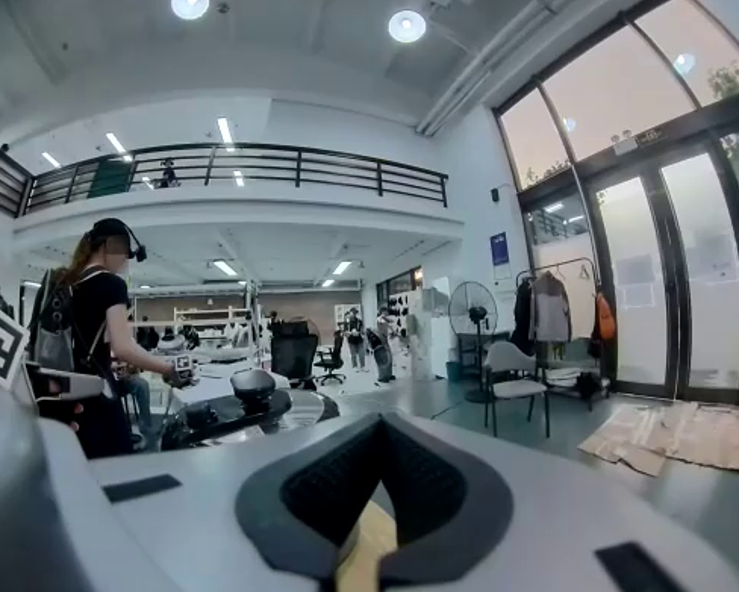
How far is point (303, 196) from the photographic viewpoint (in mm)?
2793

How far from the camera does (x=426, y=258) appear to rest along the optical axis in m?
4.816

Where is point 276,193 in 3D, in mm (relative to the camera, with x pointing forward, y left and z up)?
(2685, 1191, 1307)

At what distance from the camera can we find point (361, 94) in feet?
11.325

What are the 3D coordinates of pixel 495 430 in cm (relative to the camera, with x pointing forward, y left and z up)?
(152.0, -101.4, -109.7)

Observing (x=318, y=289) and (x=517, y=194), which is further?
(x=318, y=289)

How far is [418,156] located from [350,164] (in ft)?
4.899

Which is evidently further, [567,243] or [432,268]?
[432,268]

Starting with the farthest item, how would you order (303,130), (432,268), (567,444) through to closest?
(432,268) → (303,130) → (567,444)

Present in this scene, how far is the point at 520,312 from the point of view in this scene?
2.416 metres

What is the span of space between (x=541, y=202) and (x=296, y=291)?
5467mm

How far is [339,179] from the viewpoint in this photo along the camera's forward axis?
328.6cm

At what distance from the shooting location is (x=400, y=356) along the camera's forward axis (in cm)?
506.7

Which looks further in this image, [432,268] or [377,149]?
[432,268]

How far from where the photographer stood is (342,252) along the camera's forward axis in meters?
5.051

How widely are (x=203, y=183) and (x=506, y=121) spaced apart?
4.736 m

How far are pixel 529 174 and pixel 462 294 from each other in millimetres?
2101

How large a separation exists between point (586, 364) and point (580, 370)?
0.211 m

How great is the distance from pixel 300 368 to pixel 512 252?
3.038 meters

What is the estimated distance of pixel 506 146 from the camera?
292.5cm

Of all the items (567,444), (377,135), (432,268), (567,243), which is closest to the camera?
(567,444)

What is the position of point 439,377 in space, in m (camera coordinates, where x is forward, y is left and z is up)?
(3.724, -1.221, -1.432)

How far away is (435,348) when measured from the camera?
3763 millimetres
